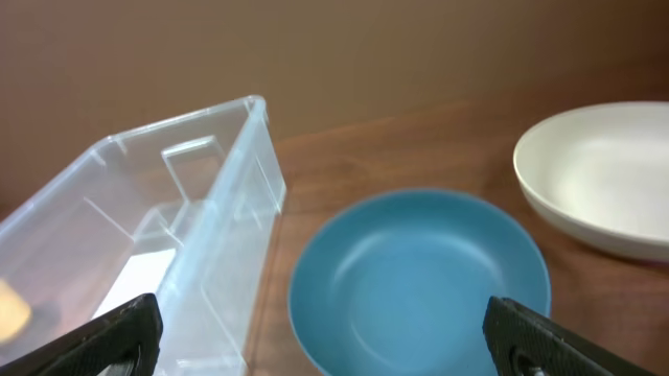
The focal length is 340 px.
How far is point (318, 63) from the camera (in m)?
0.55
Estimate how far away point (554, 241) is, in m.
0.31
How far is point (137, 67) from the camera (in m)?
0.57
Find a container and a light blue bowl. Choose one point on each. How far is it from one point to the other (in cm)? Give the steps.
Container: at (150, 219), depth: about 53.1 cm
Light blue bowl: at (405, 265), depth: about 33.1 cm
Difference across the image: about 35.8 cm
Depth difference = 53.1 - 33.1 = 20.0 cm
Total distance = sqrt(difference across the image^2 + depth difference^2) = sqrt(35.8^2 + 20.0^2) = 41.0 cm
